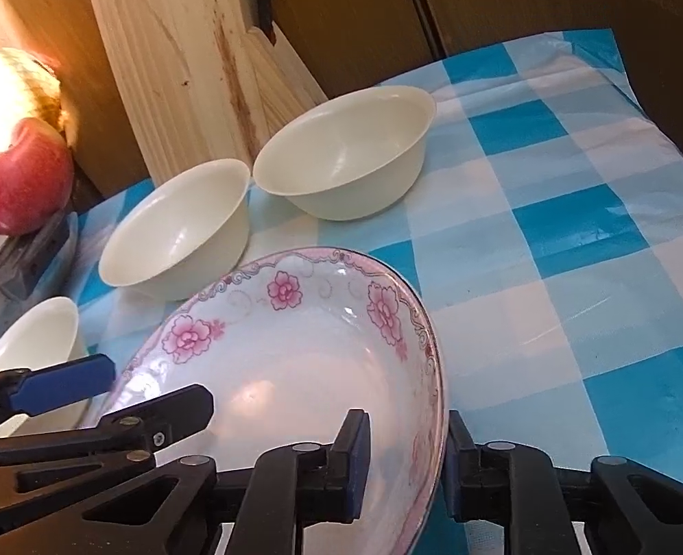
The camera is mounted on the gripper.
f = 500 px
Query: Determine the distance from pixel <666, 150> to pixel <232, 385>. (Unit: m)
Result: 0.263 m
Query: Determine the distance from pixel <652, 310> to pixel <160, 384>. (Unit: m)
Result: 0.210 m
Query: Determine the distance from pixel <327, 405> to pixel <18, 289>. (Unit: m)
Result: 0.285 m
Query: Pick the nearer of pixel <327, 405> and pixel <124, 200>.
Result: pixel <327, 405>
